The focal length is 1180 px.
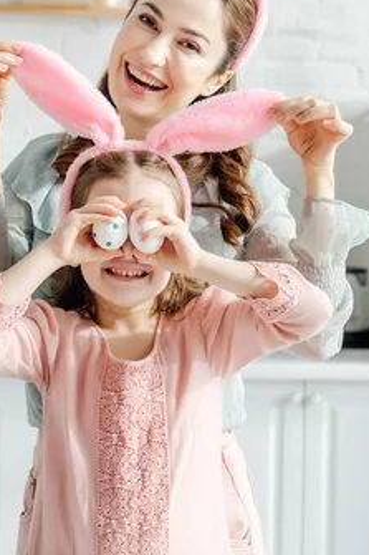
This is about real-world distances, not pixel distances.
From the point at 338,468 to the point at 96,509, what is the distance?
1.76 metres

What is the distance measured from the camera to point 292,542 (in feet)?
10.3

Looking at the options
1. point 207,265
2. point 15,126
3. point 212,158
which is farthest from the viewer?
point 15,126

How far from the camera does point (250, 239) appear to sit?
65.1 inches

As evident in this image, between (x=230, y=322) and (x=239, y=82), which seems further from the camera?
(x=239, y=82)

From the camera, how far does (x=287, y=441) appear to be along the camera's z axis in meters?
3.12

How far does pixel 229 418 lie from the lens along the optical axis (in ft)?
5.57

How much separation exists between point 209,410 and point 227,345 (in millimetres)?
87

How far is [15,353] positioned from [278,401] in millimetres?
1710

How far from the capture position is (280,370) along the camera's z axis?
307 centimetres

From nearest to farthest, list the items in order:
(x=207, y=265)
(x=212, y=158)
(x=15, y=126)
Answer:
(x=207, y=265) < (x=212, y=158) < (x=15, y=126)

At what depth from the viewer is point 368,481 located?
3.15 meters

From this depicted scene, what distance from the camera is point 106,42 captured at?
3537 mm

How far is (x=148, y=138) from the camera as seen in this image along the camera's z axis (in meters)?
1.49

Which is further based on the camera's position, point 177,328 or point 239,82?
point 239,82

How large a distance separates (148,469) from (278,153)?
2.20 meters

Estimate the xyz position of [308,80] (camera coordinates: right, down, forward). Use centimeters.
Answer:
(38, -60, 359)

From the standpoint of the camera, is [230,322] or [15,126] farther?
[15,126]

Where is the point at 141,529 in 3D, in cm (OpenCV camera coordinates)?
(-5, 31, 146)

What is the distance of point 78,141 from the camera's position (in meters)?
1.66

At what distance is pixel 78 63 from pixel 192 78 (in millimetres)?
2041

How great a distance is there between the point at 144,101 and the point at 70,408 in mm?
413

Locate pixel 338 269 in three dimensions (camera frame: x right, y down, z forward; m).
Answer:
(0.20, -0.01, 1.55)
